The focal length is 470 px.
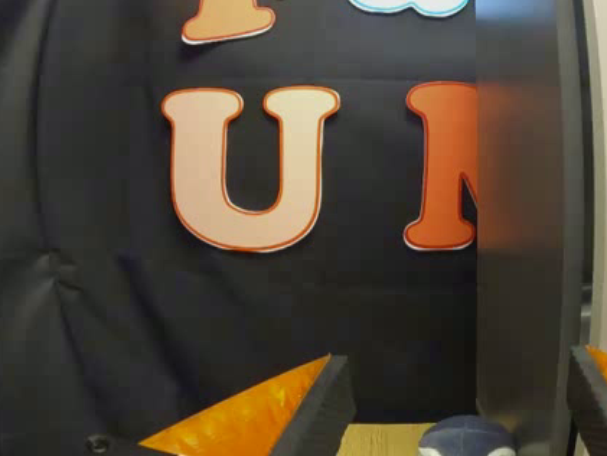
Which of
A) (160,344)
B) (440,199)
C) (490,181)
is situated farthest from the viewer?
(160,344)

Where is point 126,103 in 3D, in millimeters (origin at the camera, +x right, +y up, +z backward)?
(-363, 251, -836)

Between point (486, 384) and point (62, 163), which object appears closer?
point (486, 384)

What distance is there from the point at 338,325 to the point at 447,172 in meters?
0.357

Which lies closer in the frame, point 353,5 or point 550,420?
point 550,420

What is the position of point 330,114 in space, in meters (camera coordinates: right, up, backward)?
(0.042, 0.212, -0.746)

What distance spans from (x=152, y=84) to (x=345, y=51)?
381 millimetres

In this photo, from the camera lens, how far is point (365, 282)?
2.544ft

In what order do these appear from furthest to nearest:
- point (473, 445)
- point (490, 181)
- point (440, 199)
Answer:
point (440, 199) → point (490, 181) → point (473, 445)

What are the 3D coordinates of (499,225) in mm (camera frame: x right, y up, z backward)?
(218, -1, -484)

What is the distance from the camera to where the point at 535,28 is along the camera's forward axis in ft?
1.021

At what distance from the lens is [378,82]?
73.2 centimetres

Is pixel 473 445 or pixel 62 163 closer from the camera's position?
pixel 473 445

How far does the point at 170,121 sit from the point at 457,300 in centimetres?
62.2

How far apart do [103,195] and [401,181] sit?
1.902 feet

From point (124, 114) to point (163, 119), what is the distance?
0.094 m

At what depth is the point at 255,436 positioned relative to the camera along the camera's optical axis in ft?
0.389

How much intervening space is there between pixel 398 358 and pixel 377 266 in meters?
0.201

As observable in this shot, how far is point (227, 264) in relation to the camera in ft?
2.722

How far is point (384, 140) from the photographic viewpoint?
28.88 inches

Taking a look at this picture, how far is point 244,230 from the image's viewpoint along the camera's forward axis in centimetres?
81.1

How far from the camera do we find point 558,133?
0.918ft

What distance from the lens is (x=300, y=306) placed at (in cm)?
81.1
